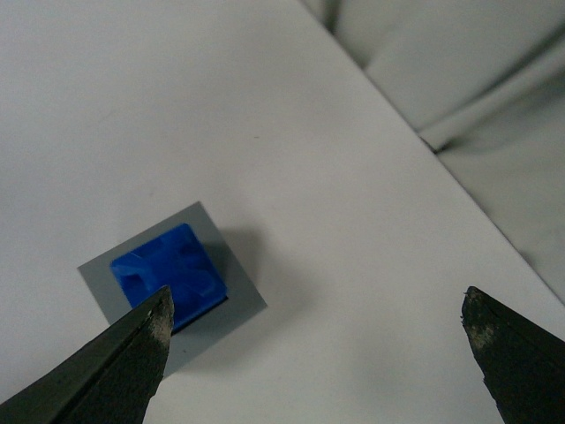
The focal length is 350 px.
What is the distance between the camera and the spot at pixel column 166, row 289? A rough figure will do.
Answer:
about 0.10 meters
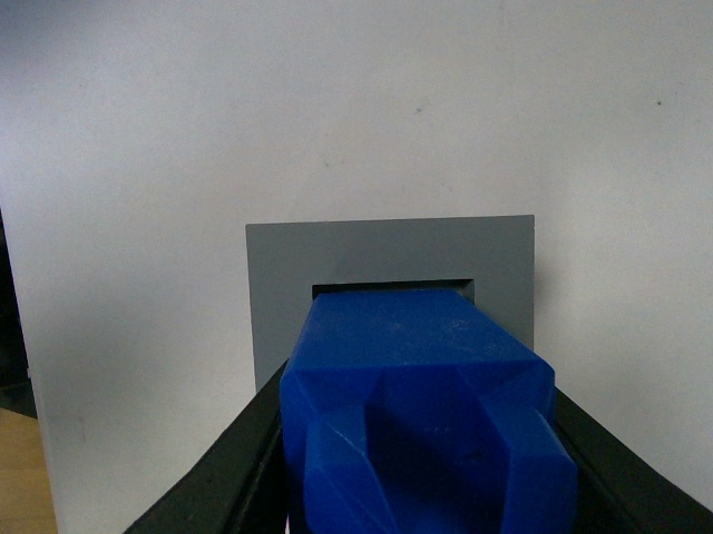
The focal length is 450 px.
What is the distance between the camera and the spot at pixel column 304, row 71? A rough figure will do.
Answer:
about 0.21 meters
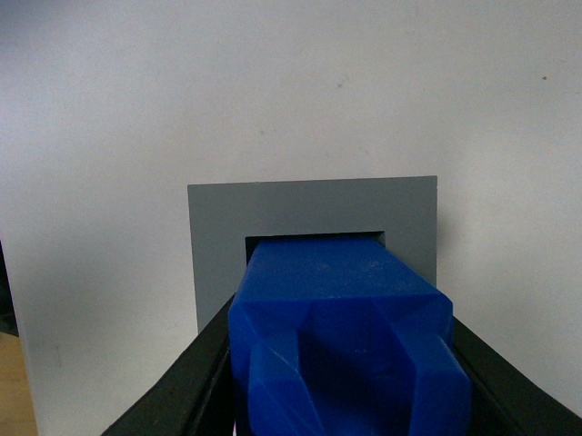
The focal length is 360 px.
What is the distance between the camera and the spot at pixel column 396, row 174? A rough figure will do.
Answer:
about 0.21 meters
